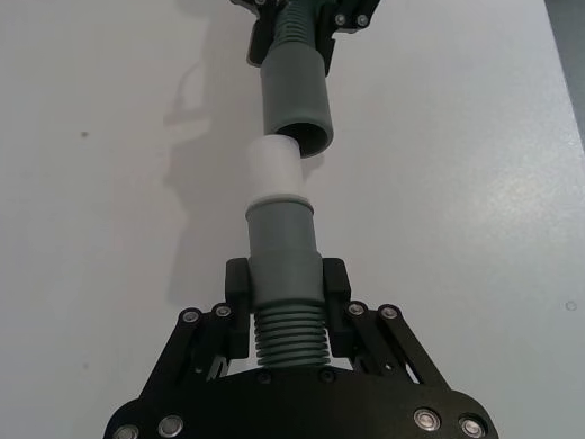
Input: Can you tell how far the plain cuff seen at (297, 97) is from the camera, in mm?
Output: 174 millimetres
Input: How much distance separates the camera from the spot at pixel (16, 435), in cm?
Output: 21.6 centimetres
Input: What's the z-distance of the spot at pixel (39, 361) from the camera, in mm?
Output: 235 millimetres
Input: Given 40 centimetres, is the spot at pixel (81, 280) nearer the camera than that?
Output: yes
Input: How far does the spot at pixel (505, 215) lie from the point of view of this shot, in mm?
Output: 262 millimetres
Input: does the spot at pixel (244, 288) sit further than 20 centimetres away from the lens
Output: no
